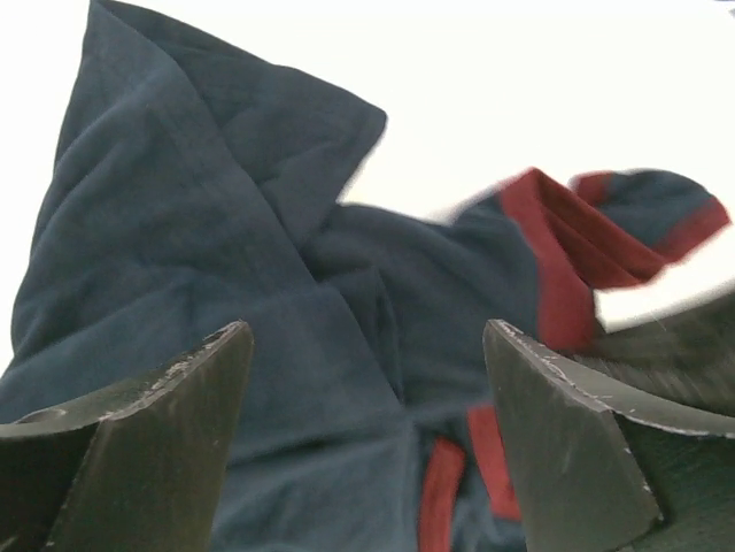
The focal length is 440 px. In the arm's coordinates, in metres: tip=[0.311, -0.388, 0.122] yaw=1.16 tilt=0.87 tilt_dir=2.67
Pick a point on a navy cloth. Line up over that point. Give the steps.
Navy cloth: pixel (190, 217)
Going straight down, the gripper lands at: (346, 314)
Error right in the image ≈ -0.079 m
Error up in the image ≈ 0.049 m
Image right, in the arm's axes = (cos(yaw), sin(yaw)) = (cos(1.16), sin(1.16)) = (0.399, 0.917)
Image up, in the arm's axes = (-sin(yaw), cos(yaw)) = (-0.917, 0.399)
Move = error right × image right + error up × image up = -0.079 × (0.399, 0.917) + 0.049 × (-0.917, 0.399) = (-0.076, -0.053) m
New position = tip + move = (0.311, -0.388) + (-0.076, -0.053) = (0.235, -0.441) m
Distance to move = √((-0.076)² + (-0.053)²) = 0.093 m
Lined up before moving (within 0.02 m)? 0.093 ≥ 0.02, so no
